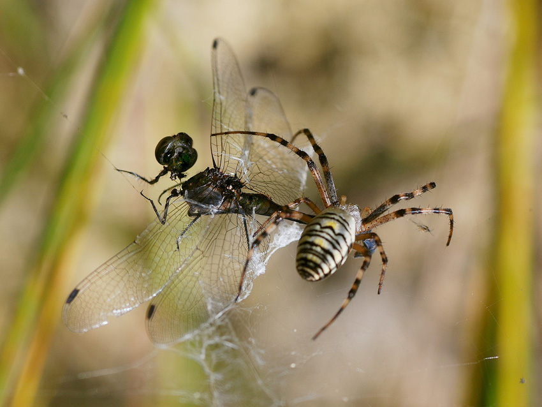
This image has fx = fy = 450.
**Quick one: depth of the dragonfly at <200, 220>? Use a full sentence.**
The distance between the lens and the dragonfly at <200, 220> is 2.9in.

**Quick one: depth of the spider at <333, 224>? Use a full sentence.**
The distance between the lens and the spider at <333, 224> is 2.5in.

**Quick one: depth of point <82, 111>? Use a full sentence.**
The distance between the lens and point <82, 111> is 3.4in.

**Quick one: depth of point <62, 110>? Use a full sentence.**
The distance between the lens and point <62, 110> is 3.5in.

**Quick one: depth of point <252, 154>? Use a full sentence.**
The distance between the lens and point <252, 154> is 3.4in.

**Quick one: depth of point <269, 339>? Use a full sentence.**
The distance between the lens and point <269, 339> is 3.4in.

